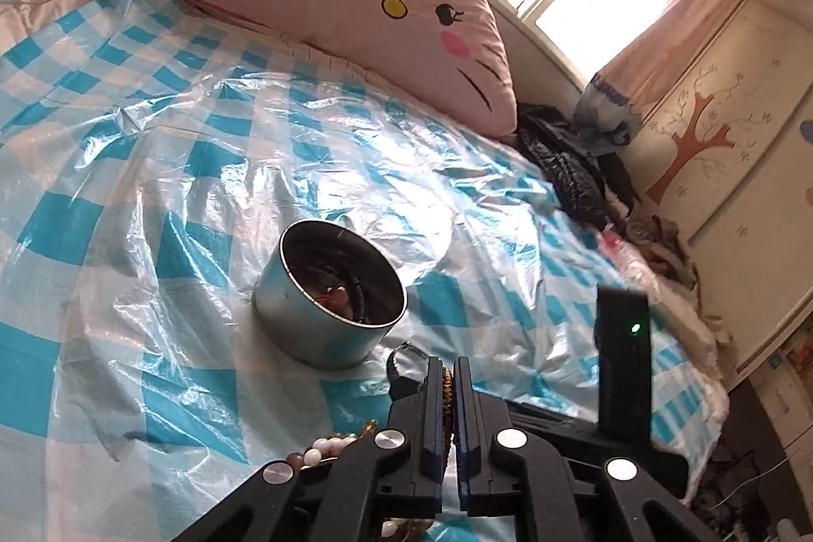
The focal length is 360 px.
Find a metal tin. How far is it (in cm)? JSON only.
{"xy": [300, 325], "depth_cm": 19.7}
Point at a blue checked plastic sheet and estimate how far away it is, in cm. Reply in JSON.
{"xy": [151, 141], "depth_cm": 21.7}
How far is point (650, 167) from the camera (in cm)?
154.4
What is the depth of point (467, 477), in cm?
7.1
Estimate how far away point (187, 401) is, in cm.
13.7
